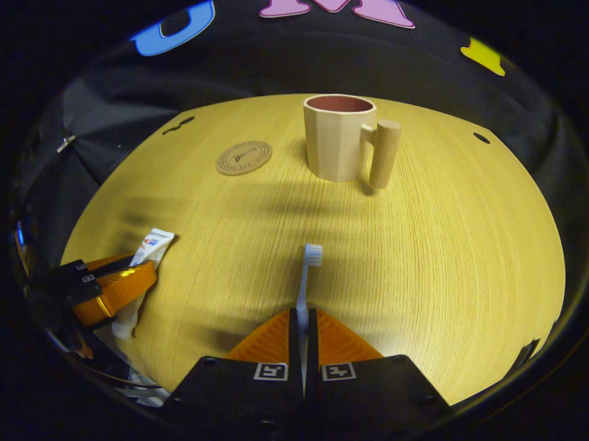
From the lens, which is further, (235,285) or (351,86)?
(351,86)

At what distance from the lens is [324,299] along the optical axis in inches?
5.91

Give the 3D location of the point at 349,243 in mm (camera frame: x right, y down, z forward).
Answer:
(52, 24, 178)

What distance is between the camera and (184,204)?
0.787ft

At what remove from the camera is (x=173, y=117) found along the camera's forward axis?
1.779ft

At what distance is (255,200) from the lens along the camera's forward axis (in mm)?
226

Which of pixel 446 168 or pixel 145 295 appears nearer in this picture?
pixel 145 295

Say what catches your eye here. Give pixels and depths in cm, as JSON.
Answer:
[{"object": "cup", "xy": [337, 138], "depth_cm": 17.7}, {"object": "coaster", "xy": [243, 158], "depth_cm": 28.1}]

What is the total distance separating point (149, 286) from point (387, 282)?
0.23 metres

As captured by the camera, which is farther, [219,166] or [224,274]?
[219,166]

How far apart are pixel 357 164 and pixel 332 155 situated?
0.106 feet

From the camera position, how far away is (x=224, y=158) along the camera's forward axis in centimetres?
29.1

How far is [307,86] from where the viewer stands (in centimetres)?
42.8

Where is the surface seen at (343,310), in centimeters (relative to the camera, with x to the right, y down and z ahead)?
(4.0, 8.4, 14.2)

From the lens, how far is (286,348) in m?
0.08

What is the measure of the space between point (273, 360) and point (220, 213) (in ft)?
0.62

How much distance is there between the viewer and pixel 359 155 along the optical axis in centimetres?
19.4

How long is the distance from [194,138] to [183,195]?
0.21m
